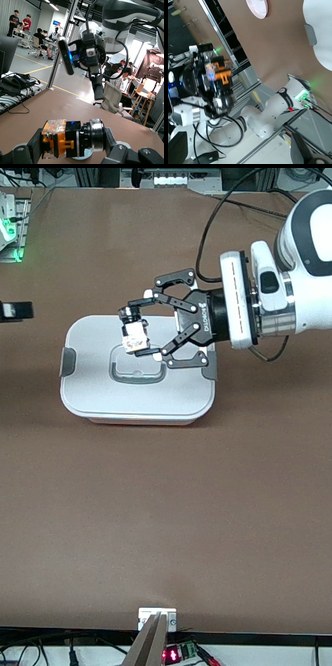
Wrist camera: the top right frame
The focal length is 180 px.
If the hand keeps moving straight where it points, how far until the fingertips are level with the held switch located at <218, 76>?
7.3 centimetres
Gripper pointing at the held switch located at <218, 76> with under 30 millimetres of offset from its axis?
no
